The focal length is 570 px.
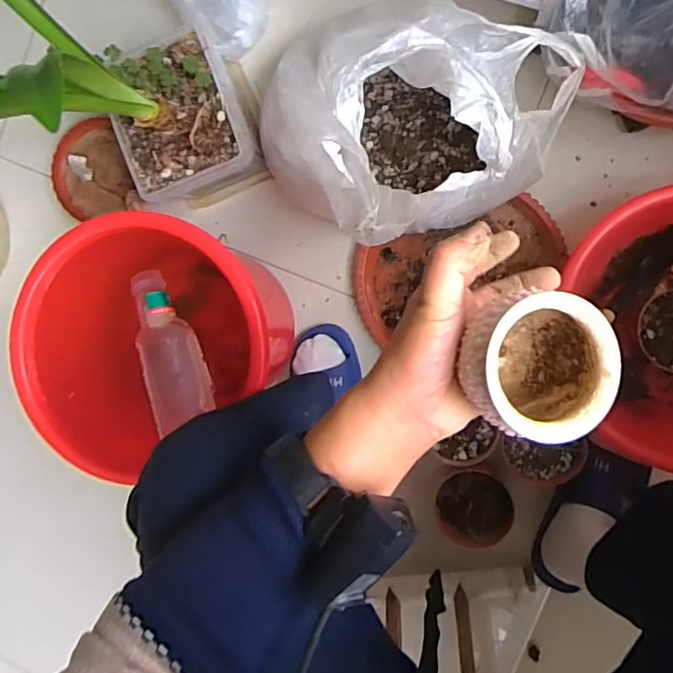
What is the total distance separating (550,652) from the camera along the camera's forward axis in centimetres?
86.8

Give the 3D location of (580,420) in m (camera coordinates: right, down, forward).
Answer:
(0.139, 0.047, 0.319)

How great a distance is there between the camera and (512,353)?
1.230ft

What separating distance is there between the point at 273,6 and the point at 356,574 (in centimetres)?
81.1

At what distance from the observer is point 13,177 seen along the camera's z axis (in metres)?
1.010

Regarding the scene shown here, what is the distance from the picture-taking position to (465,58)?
56.0 centimetres

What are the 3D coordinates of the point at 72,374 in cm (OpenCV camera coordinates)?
(-32.6, 4.5, 72.8)

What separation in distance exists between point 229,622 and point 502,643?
2.558 feet

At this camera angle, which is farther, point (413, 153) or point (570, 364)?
point (413, 153)

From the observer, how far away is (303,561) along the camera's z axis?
344 mm

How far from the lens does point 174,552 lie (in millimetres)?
366

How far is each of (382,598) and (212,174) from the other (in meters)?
0.664

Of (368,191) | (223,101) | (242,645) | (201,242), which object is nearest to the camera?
(242,645)

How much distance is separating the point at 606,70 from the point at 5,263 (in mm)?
943

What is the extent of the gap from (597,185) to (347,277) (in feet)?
1.286

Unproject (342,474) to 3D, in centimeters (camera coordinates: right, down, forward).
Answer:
(0.4, 8.4, 35.9)

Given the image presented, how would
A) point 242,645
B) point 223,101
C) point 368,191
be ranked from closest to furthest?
point 242,645, point 368,191, point 223,101

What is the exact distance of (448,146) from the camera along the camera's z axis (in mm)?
803

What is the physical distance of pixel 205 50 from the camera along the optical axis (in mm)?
742

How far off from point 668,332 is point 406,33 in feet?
1.616

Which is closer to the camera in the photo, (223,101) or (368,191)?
(368,191)

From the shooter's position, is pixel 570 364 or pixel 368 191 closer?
pixel 570 364

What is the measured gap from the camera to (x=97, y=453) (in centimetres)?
69.0
